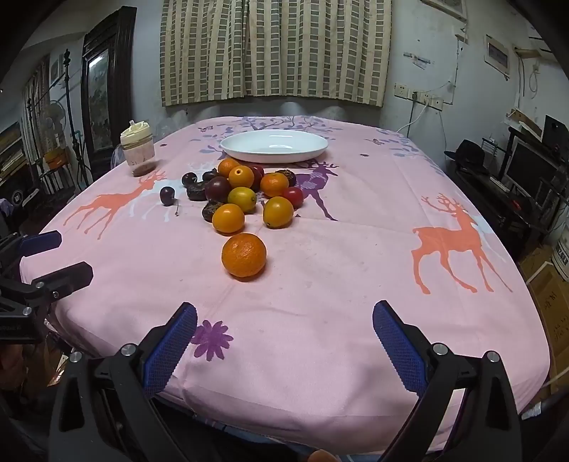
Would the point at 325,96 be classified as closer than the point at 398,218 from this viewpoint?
No

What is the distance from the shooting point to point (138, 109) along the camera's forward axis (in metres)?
1.217

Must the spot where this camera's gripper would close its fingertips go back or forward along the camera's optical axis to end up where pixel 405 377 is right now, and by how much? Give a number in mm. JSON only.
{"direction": "back", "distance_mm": 62}

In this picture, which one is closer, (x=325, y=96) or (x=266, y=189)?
(x=266, y=189)

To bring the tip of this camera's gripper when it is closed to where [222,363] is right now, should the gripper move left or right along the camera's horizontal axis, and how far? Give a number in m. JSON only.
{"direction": "left", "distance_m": 0.044}

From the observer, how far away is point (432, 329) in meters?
0.160

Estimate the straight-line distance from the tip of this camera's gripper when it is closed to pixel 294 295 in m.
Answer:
0.063

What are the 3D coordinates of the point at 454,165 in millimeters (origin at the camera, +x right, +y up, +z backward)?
(1072, 487, -1024)

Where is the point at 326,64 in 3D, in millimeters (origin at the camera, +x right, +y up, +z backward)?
(228, 999, -911)

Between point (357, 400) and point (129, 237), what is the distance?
324 mm

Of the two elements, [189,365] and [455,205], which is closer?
[189,365]

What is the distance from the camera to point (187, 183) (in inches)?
14.01

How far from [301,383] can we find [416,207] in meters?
0.325

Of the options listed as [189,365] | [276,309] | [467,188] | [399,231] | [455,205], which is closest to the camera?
[189,365]

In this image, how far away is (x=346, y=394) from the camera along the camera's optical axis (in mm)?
117

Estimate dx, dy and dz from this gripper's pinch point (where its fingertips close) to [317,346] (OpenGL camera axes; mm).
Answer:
(22, -40, -18)

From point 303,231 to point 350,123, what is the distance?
75.9 cm

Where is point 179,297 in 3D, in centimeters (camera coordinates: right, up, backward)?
(-9.8, -5.1, -18.0)

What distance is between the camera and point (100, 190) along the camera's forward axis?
373mm

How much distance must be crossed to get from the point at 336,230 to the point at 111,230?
0.343 metres

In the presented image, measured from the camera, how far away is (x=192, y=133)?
66.1 centimetres

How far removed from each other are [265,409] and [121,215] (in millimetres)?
362

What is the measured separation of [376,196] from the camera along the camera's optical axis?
341 millimetres

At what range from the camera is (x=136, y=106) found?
1.197 metres

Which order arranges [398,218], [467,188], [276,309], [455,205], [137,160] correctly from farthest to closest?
[467,188] → [137,160] → [455,205] → [398,218] → [276,309]

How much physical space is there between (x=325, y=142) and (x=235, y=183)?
0.298 metres

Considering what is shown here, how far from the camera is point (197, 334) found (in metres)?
0.143
